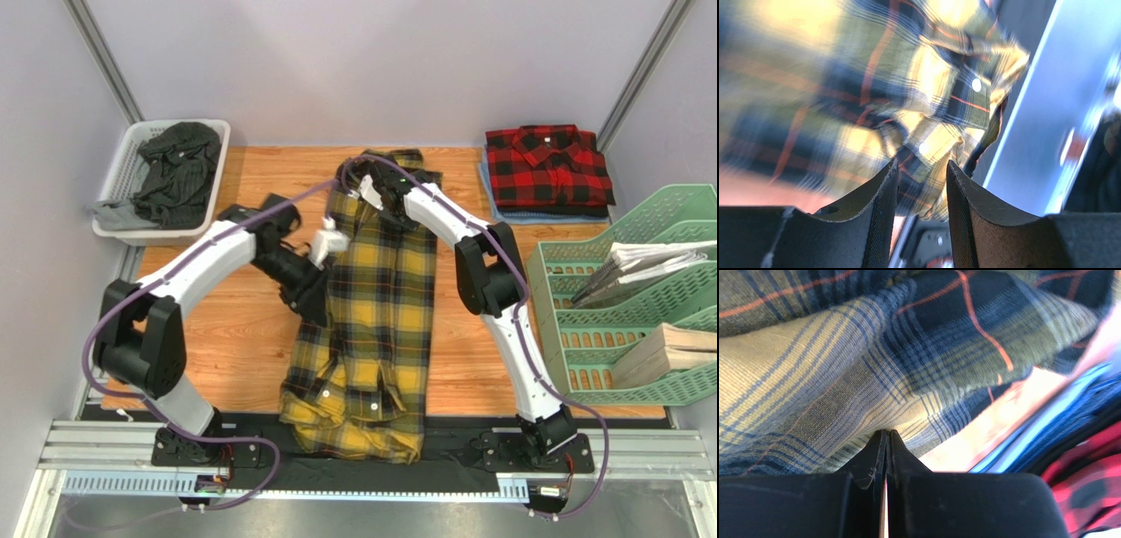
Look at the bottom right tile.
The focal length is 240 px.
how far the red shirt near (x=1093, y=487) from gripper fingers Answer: 22.9 centimetres
